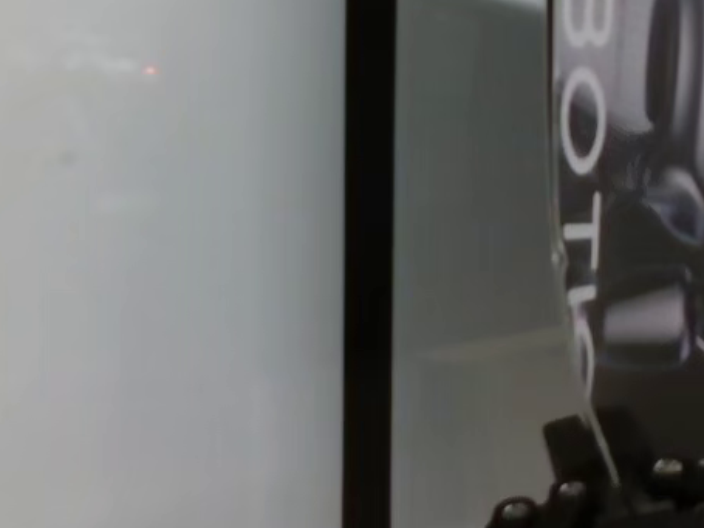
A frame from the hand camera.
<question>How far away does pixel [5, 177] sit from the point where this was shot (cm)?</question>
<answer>It's about 18.2 centimeters away.</answer>
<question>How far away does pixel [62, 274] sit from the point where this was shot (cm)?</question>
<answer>About 18.8 centimeters from the camera.</answer>
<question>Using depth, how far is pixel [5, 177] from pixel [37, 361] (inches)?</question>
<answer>My estimate is 1.4 inches.</answer>
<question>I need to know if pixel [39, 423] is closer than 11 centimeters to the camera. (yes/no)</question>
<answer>no</answer>
